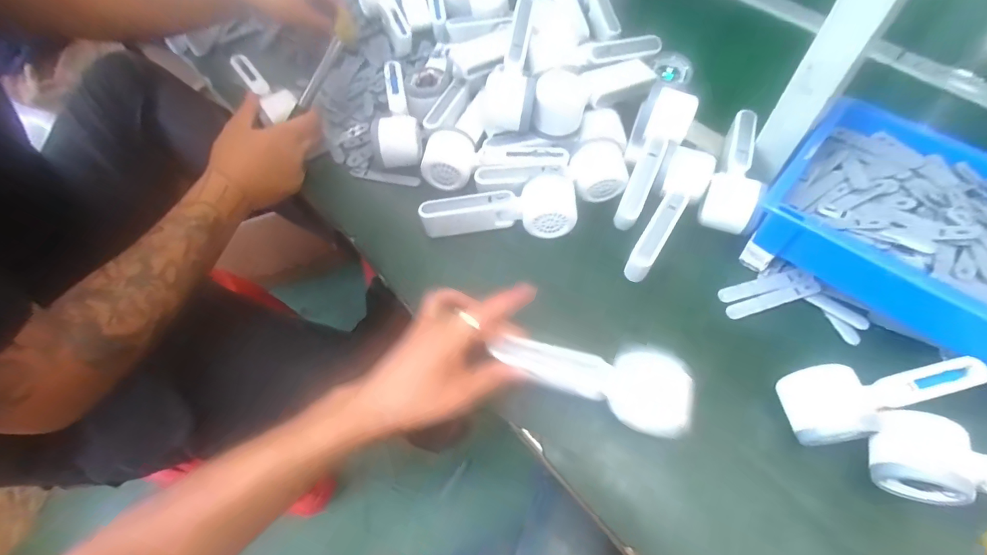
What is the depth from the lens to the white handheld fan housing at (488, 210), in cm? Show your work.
Opposite edges: (426, 233), (575, 198)
True size across the line of sight ≈ 16.8 cm
Size in pixels = √((575 − 426)² + (233 − 198)²) = 153 px
Focal length ≈ 450 px
Depth = focal length × true size ÷ size in pixels = 450 × 16.8 ÷ 153 = 49.4 cm
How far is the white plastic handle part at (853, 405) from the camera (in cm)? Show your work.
Opposite edges: (783, 411), (986, 374)
True size across the line of sight ≈ 17.7 cm
Size in pixels = √((986 − 783)² + (411 − 374)²) = 206 px
Depth = focal length × true size ÷ size in pixels = 450 × 17.7 ÷ 206 = 38.7 cm
